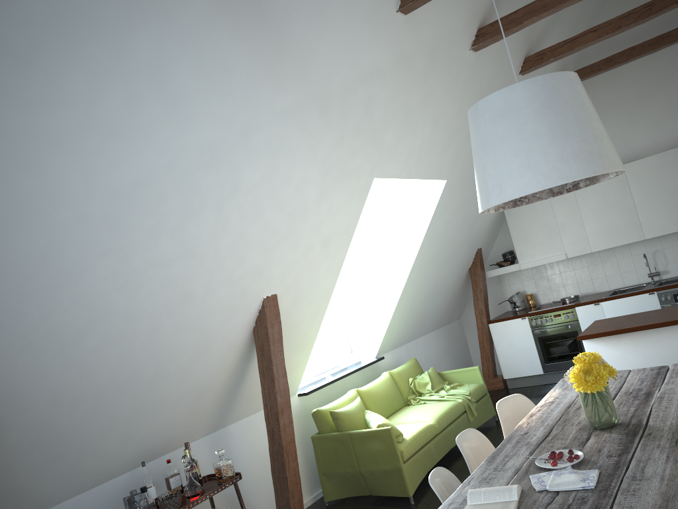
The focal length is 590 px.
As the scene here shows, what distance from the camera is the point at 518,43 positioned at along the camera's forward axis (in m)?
5.81

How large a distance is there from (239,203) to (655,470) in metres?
2.55

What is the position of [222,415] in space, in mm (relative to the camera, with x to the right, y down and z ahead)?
(-911, 1264, 4603)

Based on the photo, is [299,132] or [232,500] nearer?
[299,132]

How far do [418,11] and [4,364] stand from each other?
342cm

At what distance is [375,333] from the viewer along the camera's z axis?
661 centimetres

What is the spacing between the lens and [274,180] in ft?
12.4

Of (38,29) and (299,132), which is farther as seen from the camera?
(299,132)

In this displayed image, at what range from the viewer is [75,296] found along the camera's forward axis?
296 cm

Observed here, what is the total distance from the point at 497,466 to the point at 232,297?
6.77 ft

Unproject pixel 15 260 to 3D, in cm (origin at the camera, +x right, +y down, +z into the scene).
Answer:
(-144, 3, 261)

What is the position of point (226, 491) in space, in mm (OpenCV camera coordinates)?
(-873, 1842, 4570)

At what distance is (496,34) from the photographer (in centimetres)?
491

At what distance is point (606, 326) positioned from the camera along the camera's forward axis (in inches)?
193

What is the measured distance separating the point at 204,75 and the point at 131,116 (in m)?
0.45

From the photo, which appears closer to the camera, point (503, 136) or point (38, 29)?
point (38, 29)

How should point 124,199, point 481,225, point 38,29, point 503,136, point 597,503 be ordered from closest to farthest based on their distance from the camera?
1. point 597,503
2. point 38,29
3. point 503,136
4. point 124,199
5. point 481,225

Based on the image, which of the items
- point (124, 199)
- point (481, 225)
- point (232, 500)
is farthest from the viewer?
point (481, 225)

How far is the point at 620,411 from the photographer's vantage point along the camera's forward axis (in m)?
3.04

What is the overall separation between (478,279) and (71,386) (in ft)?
18.7

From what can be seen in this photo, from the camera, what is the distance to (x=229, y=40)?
9.80 feet

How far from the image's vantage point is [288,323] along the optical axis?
4.75m

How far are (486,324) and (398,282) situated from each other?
2042 millimetres
